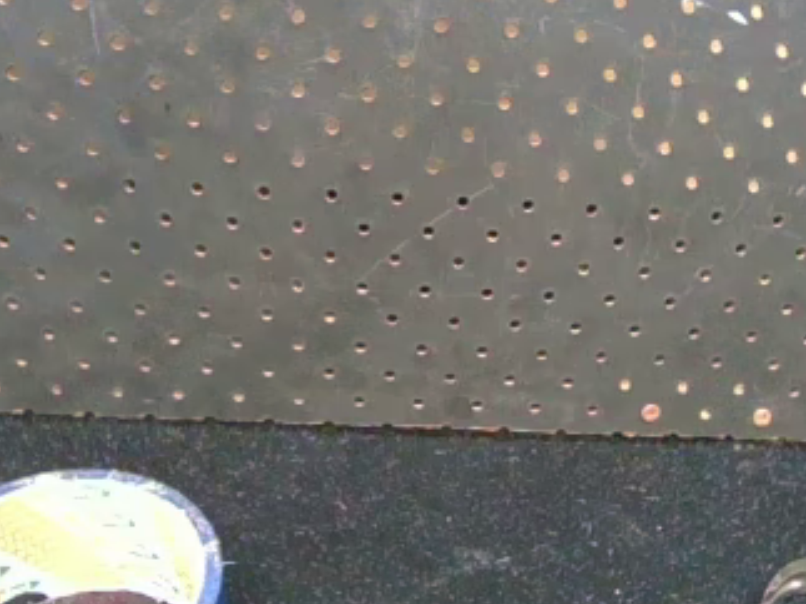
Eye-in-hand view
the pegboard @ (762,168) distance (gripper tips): 0.264 m
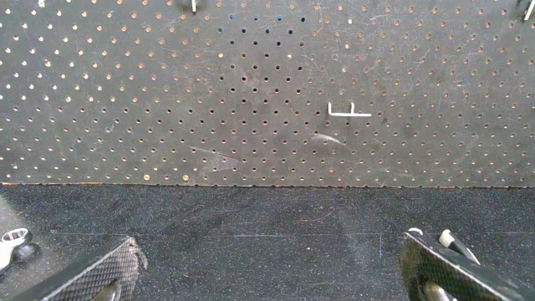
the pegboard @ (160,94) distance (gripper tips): 0.282 m
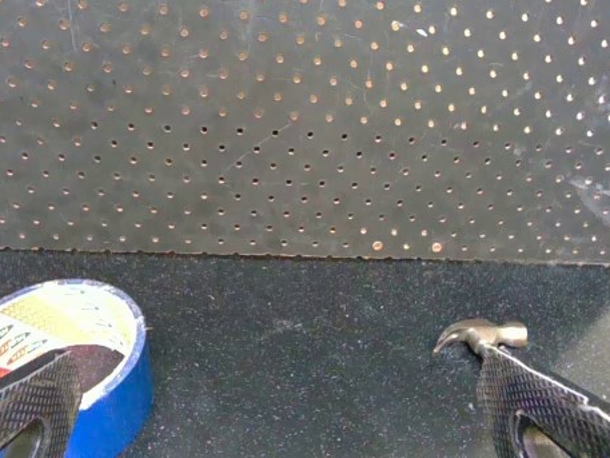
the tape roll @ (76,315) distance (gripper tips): 0.194 m
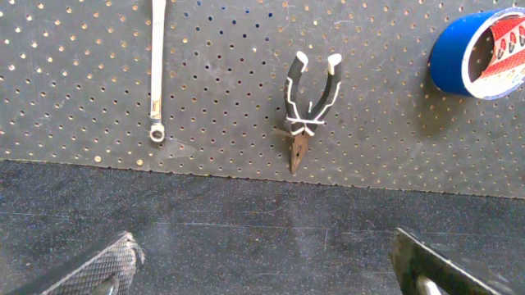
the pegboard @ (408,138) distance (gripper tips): 0.347 m
